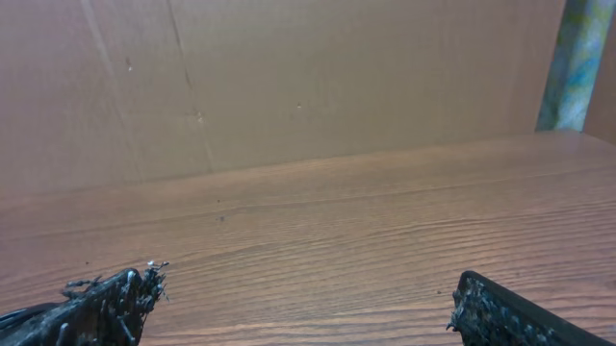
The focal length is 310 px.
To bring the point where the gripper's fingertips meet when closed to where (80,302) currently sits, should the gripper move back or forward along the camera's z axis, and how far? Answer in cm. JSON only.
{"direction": "back", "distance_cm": 2.6}

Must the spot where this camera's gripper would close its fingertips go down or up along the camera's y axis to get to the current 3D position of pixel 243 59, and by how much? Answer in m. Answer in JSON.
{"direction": "up", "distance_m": 0.234}

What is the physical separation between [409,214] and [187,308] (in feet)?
0.98

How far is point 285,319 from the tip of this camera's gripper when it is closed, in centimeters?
23.1

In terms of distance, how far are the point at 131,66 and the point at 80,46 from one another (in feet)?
0.28

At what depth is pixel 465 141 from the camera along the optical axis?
0.62 metres

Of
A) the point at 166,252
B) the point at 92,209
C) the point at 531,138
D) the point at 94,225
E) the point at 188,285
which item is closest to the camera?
the point at 188,285

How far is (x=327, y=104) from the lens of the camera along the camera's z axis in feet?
1.94

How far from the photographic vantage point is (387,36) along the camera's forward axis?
1.777 feet

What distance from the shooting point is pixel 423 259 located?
34.8cm

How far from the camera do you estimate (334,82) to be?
0.57 metres

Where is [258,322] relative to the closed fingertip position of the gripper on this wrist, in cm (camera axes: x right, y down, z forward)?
(-4.5, 11.1, 20.5)

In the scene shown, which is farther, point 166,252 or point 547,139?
point 547,139

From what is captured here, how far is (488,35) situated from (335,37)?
271 mm

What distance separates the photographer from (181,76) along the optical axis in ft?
1.84

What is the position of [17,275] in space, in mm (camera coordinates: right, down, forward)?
(-384, 139, 413)

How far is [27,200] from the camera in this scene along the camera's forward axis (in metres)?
0.63

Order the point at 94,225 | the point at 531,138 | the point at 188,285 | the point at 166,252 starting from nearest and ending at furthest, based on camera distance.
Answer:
the point at 188,285, the point at 166,252, the point at 94,225, the point at 531,138

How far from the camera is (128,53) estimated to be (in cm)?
54.1

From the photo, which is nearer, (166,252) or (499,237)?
(499,237)

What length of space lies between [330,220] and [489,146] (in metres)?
0.37

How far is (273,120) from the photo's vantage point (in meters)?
0.60

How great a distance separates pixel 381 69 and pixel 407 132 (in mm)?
136

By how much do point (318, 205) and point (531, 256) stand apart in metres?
0.27

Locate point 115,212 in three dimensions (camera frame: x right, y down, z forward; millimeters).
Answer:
(-327, 72, 535)

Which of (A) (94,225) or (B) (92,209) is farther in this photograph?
(B) (92,209)

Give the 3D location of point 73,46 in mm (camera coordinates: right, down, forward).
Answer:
(-399, -215, 532)
